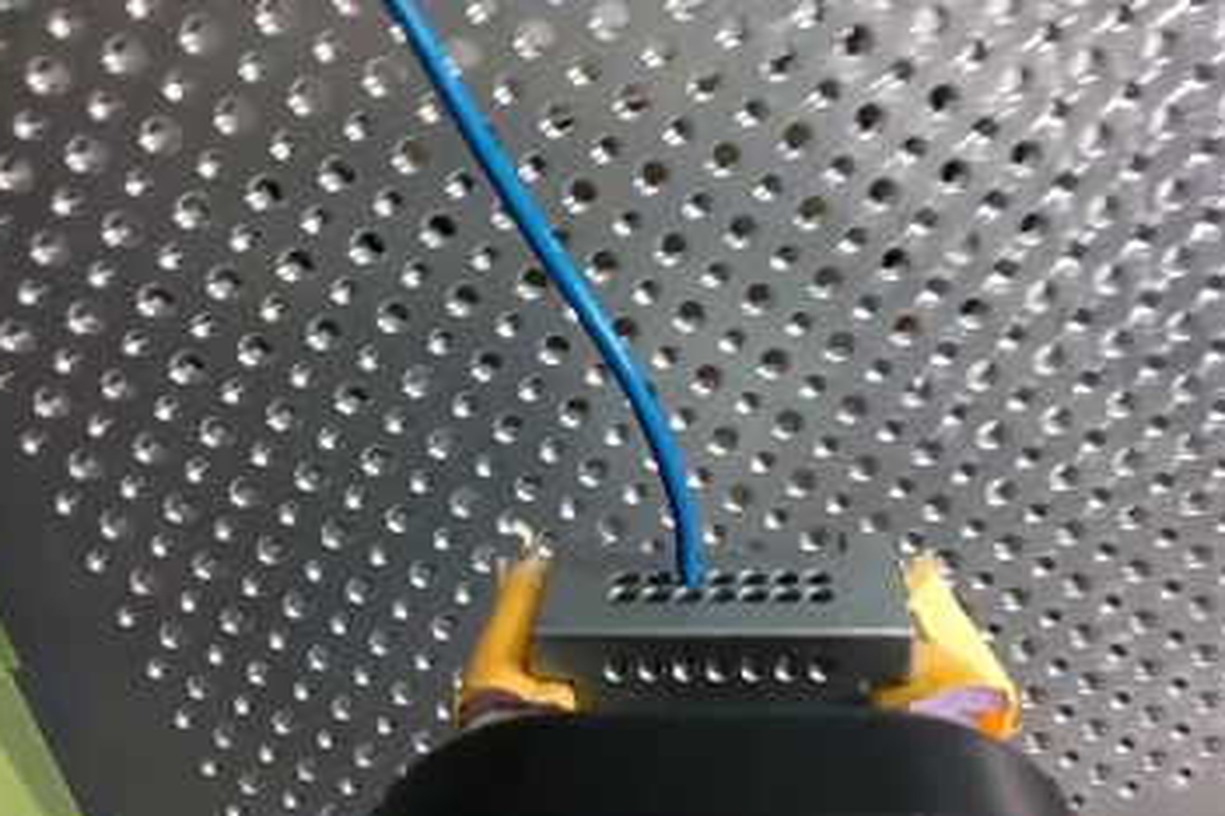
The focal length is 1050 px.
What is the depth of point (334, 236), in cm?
28.5
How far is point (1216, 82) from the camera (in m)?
0.288
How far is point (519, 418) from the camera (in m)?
0.313
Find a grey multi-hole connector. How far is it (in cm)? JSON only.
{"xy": [789, 632], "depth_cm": 11.3}
